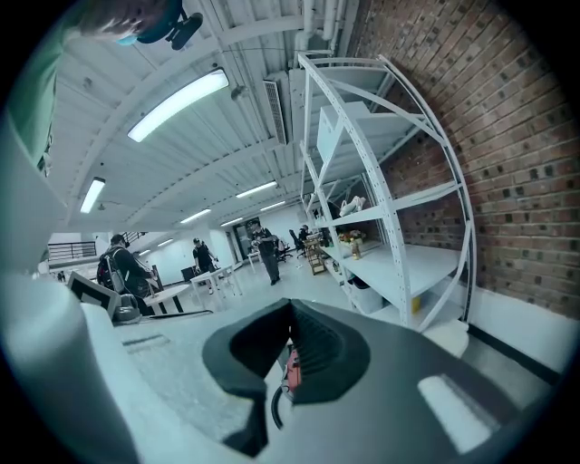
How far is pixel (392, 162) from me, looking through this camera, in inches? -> 38 inches
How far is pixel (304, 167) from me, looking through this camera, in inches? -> 69 inches
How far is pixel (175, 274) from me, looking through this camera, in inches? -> 166 inches
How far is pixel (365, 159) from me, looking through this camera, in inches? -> 17 inches
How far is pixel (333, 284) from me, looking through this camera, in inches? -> 84 inches
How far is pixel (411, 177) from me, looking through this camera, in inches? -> 32 inches
